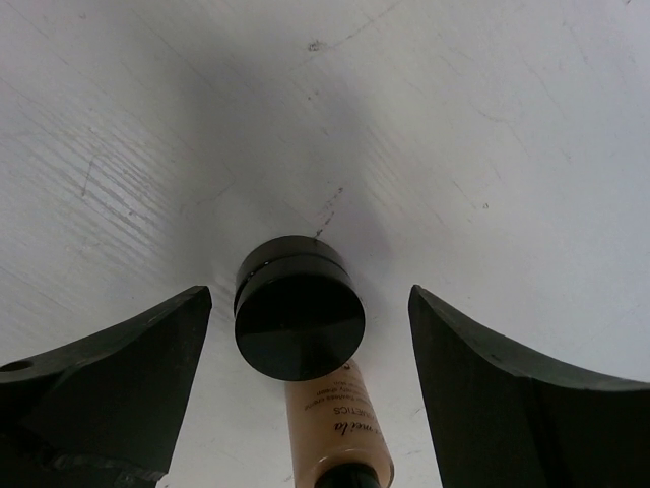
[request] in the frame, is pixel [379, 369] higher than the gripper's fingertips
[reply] No.
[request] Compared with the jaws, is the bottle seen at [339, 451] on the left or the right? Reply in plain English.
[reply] Right, that's it.
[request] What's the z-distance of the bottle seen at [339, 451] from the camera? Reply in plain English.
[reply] Maybe 13.8 cm.
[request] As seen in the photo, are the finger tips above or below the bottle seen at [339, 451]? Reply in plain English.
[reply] In the photo, the finger tips are above the bottle seen at [339, 451].
